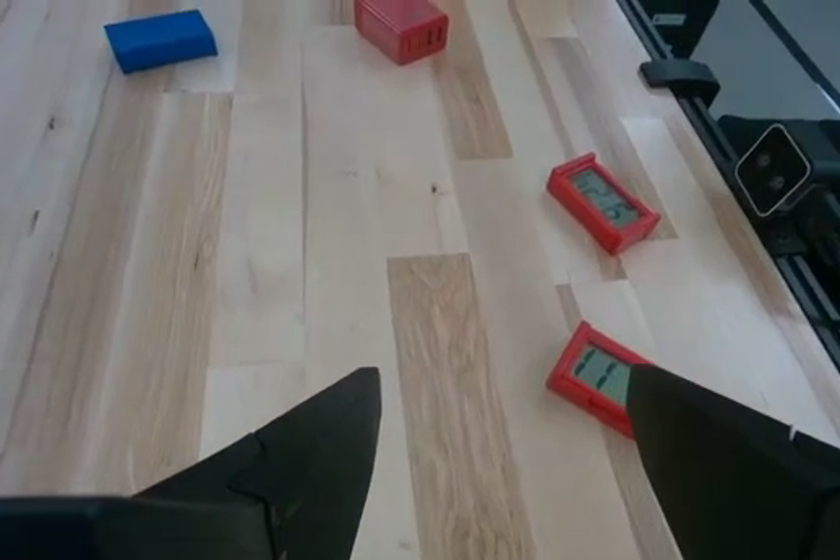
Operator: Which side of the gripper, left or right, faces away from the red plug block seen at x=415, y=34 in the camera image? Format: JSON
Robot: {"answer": "right"}
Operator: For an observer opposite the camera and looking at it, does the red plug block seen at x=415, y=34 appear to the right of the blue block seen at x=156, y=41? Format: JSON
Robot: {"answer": "no"}
